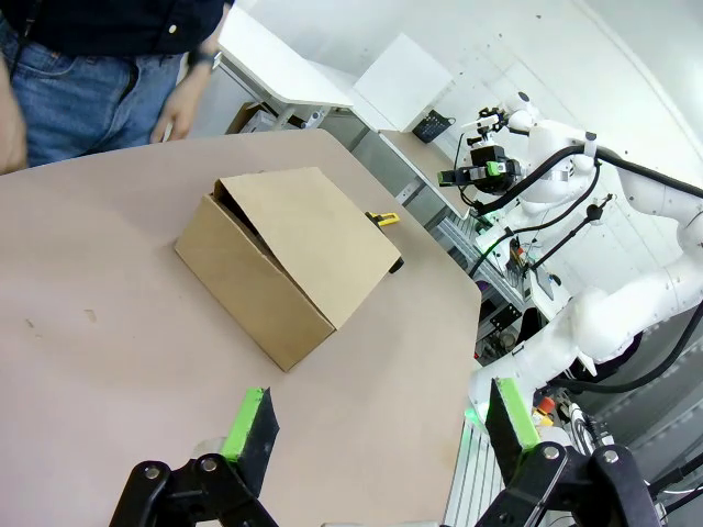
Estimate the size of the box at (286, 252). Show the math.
True size ≈ 19.1 cm
Edges: (218, 181), (347, 317)
Size in the image = sqrt((347 - 218)^2 + (317 - 181)^2) = 187 px
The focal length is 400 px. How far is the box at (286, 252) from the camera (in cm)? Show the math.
Depth = focal length * true size / size in the image = 400 * 19.1 / 187 = 40.9 cm
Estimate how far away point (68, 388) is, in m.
0.23
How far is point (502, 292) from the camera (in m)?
1.84
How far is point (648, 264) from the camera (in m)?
2.93
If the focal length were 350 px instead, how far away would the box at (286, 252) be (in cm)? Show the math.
Depth = focal length * true size / size in the image = 350 * 19.1 / 187 = 35.7 cm
